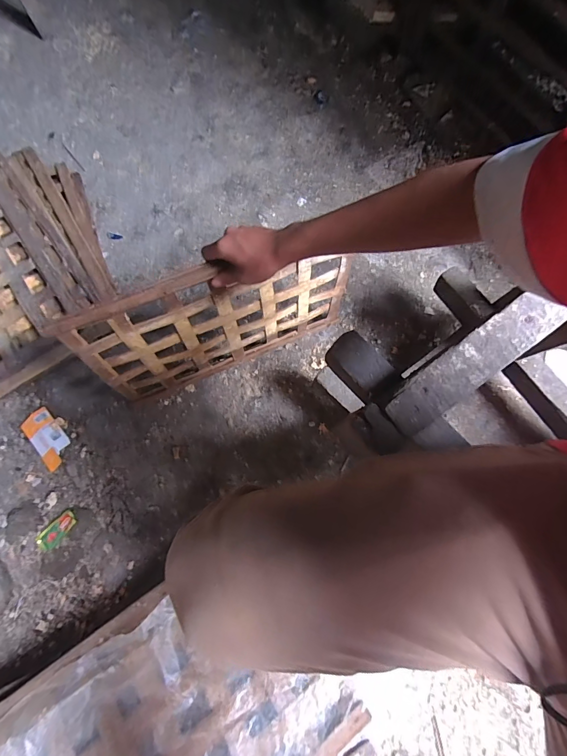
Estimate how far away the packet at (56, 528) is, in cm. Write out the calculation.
Opposite edges: (39, 548), (74, 514)
Real size ≈ 9.3 cm
Size in the image = sqrt((74 - 39)^2 + (548 - 514)^2) = 49 px
Focal length ≈ 360 px
Distance = focal length * real size / size in the image = 360 * 9.3 / 49 = 68.3 cm
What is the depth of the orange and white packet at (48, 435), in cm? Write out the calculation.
Opposite edges: (28, 416), (61, 463)
Real size ≈ 12.1 cm
Size in the image = sqrt((61 - 28)^2 + (463 - 416)^2) = 57 px
Distance = focal length * real size / size in the image = 360 * 12.1 / 57 = 76.4 cm
